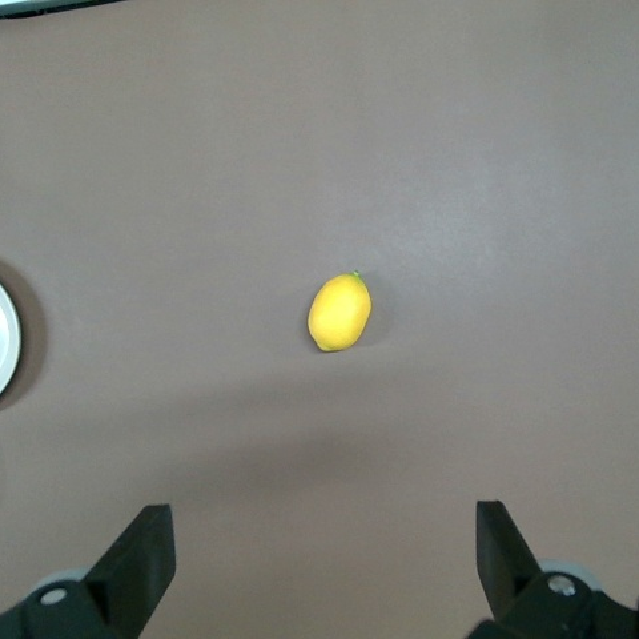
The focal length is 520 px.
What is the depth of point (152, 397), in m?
0.605
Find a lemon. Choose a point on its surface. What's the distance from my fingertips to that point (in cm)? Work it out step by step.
Where the fingertips would meet: pixel (326, 509), depth ≈ 16.4 cm
Lemon: pixel (340, 309), depth ≈ 53.8 cm
Ahead = object depth - fingertip depth = 53.8 - 16.4 = 37.4 cm
Right of the fingertips ≈ -1.0 cm
Down from the fingertips ≈ -7.2 cm
Distance = sqrt(ahead^2 + right^2 + down^2) = sqrt(37.4^2 + (-1.0)^2 + (-7.2)^2) = 38.1 cm
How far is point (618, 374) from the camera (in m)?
0.588
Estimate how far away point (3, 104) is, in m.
0.584
